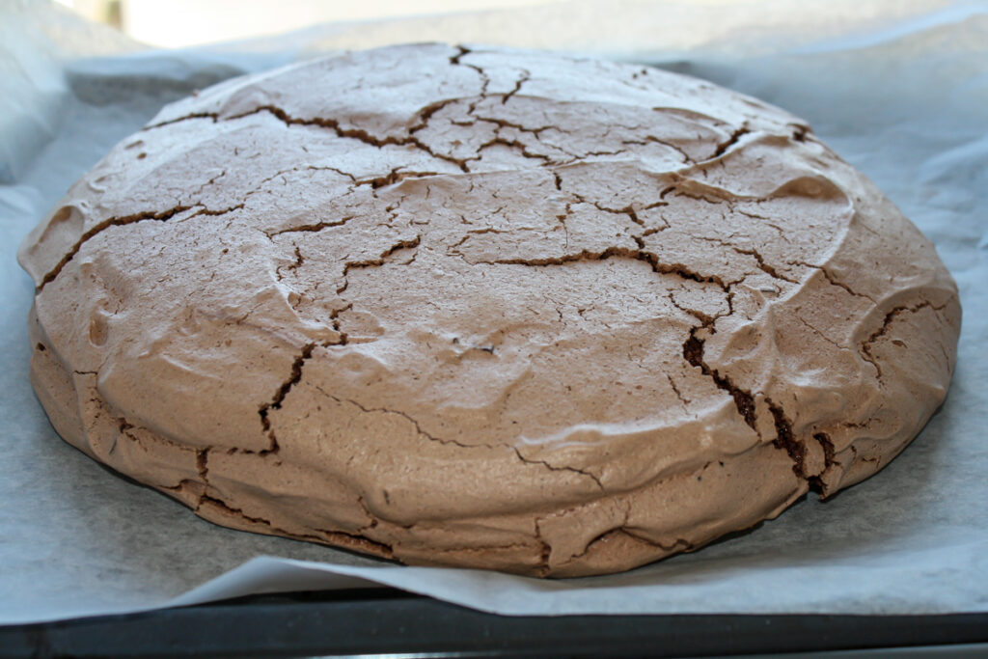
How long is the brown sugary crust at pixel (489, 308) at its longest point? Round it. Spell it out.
ten inches
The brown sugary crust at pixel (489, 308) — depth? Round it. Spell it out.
thirteen inches
